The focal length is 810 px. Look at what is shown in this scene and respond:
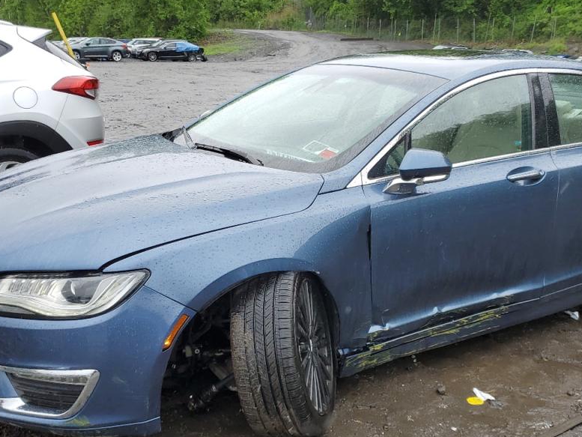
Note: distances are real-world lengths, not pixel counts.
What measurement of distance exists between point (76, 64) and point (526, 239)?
180 inches

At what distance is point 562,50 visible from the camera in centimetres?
4360

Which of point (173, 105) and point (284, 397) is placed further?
point (173, 105)

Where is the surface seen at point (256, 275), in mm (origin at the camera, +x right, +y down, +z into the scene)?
(-135, 225, 3212)

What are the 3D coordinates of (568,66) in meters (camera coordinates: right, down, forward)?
(1.59, -0.87, 4.63)

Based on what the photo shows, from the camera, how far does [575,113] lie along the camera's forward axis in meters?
4.51

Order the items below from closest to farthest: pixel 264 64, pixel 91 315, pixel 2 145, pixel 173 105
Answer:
pixel 91 315
pixel 2 145
pixel 173 105
pixel 264 64

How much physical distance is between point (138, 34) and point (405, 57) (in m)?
62.1

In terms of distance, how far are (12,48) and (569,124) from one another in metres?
4.58

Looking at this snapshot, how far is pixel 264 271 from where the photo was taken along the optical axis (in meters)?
3.21

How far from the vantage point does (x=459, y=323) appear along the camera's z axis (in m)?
3.98

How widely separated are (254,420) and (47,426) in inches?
30.9

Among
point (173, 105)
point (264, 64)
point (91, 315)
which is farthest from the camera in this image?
point (264, 64)

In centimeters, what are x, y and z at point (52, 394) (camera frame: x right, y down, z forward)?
(-88, 65, 303)

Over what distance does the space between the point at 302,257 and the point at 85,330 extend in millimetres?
907

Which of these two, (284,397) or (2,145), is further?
(2,145)

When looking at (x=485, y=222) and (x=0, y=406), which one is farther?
(x=485, y=222)

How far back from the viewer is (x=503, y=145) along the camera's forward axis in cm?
417

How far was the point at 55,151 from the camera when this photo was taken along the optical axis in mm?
6830

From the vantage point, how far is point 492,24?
57414mm

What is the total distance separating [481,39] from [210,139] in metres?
56.1

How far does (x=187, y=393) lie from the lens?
3.50m

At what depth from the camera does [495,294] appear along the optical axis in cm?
408
